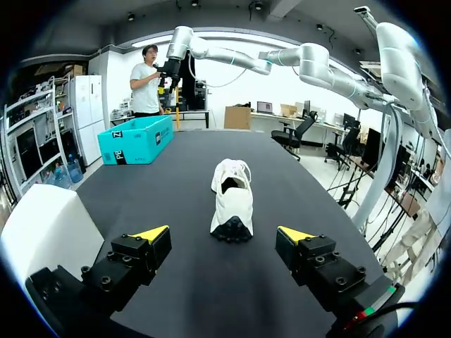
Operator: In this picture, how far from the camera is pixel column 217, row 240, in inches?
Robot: 11.5in.
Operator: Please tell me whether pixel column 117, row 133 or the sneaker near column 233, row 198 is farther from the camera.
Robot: Pixel column 117, row 133.
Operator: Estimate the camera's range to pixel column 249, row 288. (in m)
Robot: 0.196m.
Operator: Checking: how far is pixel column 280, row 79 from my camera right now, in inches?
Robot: 110.7in.
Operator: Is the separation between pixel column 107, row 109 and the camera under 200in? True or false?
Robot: True.
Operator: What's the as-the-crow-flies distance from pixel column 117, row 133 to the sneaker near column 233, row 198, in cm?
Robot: 56.8cm.
